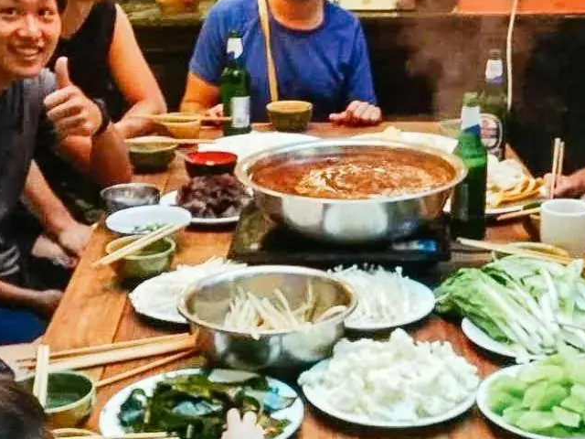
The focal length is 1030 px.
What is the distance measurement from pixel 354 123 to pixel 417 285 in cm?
159

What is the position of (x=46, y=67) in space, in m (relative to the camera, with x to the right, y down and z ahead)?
(-0.90, -0.55, 3.81)

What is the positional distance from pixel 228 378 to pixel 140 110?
2.38 m

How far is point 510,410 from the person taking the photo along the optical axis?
1.67m

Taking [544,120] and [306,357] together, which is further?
[544,120]

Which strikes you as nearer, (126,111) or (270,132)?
(270,132)

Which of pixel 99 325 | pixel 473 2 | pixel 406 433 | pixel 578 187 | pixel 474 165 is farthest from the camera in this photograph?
pixel 473 2

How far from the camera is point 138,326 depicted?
82.1 inches

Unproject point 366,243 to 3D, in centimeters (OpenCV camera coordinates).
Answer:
(16, 5, 218)

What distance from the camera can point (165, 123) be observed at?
11.5ft

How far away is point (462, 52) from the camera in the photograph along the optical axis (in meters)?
5.02

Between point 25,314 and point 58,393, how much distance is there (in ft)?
4.10

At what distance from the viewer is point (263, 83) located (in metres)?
4.10

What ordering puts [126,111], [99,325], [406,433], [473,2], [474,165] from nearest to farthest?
[406,433] < [99,325] < [474,165] < [126,111] < [473,2]

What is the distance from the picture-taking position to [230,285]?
78.4 inches

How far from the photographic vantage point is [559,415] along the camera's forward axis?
161 centimetres

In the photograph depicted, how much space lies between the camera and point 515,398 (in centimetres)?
170

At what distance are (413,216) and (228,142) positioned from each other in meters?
1.28

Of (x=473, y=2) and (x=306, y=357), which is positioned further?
(x=473, y=2)

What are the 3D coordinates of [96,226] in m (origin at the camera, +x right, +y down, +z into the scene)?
(-0.51, 0.02, 2.70)

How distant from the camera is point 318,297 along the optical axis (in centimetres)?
198

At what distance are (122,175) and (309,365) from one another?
1573 millimetres

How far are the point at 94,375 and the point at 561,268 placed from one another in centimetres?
96
